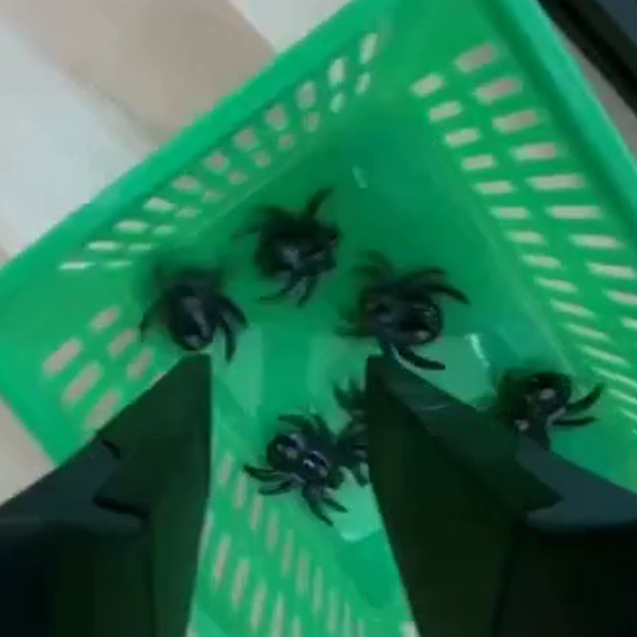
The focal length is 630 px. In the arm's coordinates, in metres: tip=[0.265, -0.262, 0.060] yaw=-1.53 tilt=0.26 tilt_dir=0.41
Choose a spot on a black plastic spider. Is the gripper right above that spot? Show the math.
Black plastic spider: pixel (297, 246)
Spot straight below the gripper: (298, 330)
Error right in the image ≈ -0.001 m
Error up in the image ≈ 0.023 m
Image right, in the arm's axes = (cos(yaw), sin(yaw)) = (cos(-1.53), sin(-1.53)) = (0.041, -0.999)
Image up, in the arm's axes = (-sin(yaw), cos(yaw)) = (0.999, 0.041)
Move = error right * image right + error up * image up = -0.001 * (0.041, -0.999) + 0.023 * (0.999, 0.041) = (0.023, 0.002) m
Goal = tip + move = (0.265, -0.262) + (0.023, 0.002) = (0.288, -0.260) m
Length of the move = sqrt(0.023^2 + 0.002^2) = 0.023 m
Lined up (within 0.02 m)? 0.023 >= 0.02, so no
